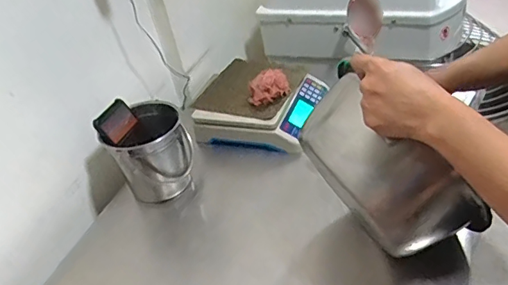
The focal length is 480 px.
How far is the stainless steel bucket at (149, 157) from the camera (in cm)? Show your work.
Edges: (147, 101), (146, 203)
Real size ≈ 18.2 cm
Size in the image = √((147 - 146)² + (203 - 101)²) = 102 px
Depth = focal length × real size / size in the image = 480 × 18.2 / 102 = 85.6 cm
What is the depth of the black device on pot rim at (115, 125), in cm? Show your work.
Edges: (100, 138), (130, 109)
Real size ≈ 7.1 cm
Size in the image = √((130 - 100)² + (138 - 109)²) = 42 px
Depth = focal length × real size / size in the image = 480 × 7.1 / 42 = 81.1 cm
